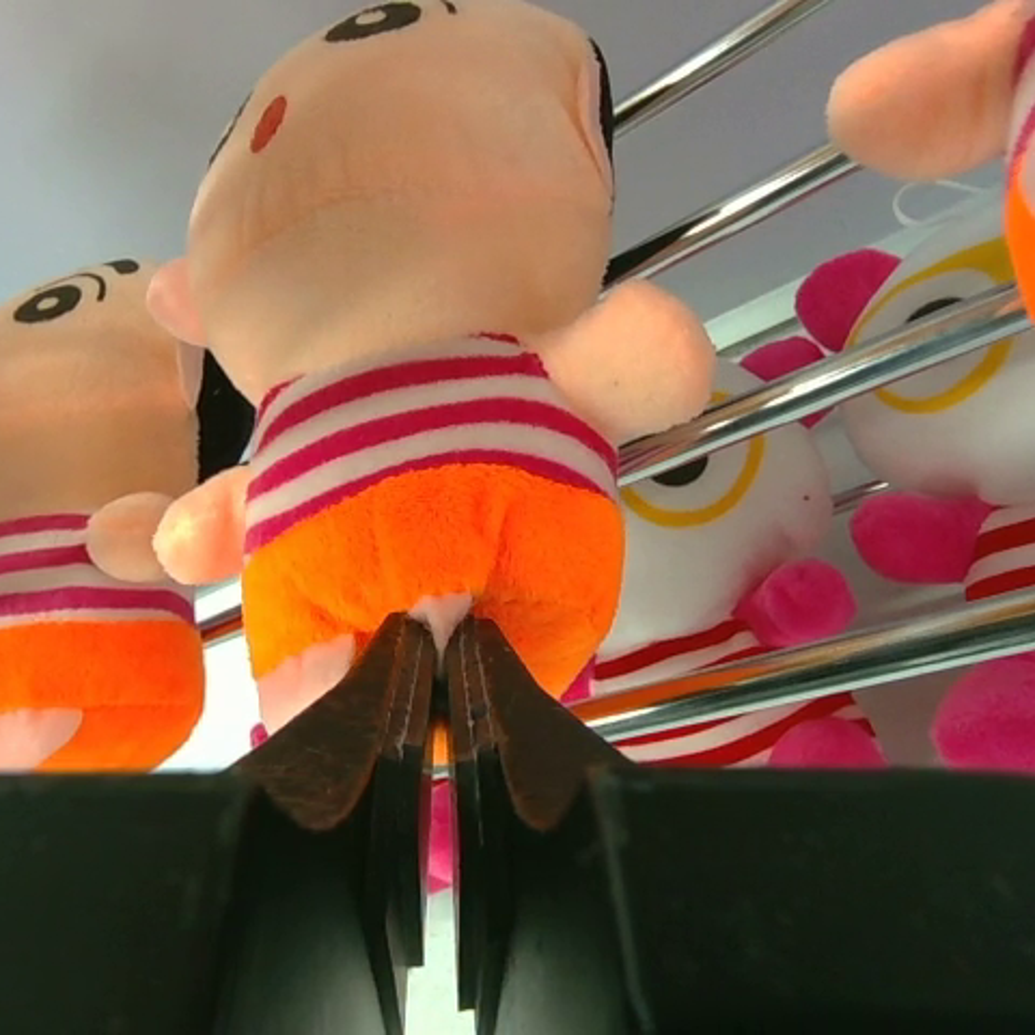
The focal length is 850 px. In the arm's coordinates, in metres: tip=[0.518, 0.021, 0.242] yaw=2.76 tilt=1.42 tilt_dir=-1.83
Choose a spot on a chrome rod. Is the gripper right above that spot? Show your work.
Chrome rod: at (738, 42)
Spot straight below the gripper: (427, 621)
Offset right in the image ~ 0.065 m
Offset up in the image ~ 0.162 m
Image right, in the arm's axes = (cos(yaw), sin(yaw)) = (cos(2.76), sin(2.76)) = (-0.928, 0.372)
Image up, in the arm's axes = (-sin(yaw), cos(yaw)) = (-0.372, -0.928)
Move = offset right * image right + offset up * image up = 0.065 * (-0.928, 0.372) + 0.162 * (-0.372, -0.928) = (-0.121, -0.126) m
Goal = tip + move = (0.518, 0.021) + (-0.121, -0.126) = (0.397, -0.105) m
Length of the move = sqrt((-0.121)**2 + (-0.126)**2) = 0.175 m
Lined up (within 0.02 m)? 0.175 >= 0.02, so no
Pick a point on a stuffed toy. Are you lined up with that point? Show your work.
Stuffed toy: at (1025, 80)
Spot straight below the gripper: (427, 621)
Offset right in the image ~ 0.107 m
Offset up in the image ~ 0.050 m
Image right, in the arm's axes = (cos(yaw), sin(yaw)) = (cos(2.76), sin(2.76)) = (-0.928, 0.372)
Image up, in the arm's axes = (-sin(yaw), cos(yaw)) = (-0.372, -0.928)
Move = offset right * image right + offset up * image up = 0.107 * (-0.928, 0.372) + 0.050 * (-0.372, -0.928) = (-0.118, -0.007) m
Goal = tip + move = (0.518, 0.021) + (-0.118, -0.007) = (0.400, 0.014) m
Length of the move = sqrt((-0.118)**2 + (-0.007)**2) = 0.118 m
Lined up (within 0.02 m)? 0.118 >= 0.02, so no
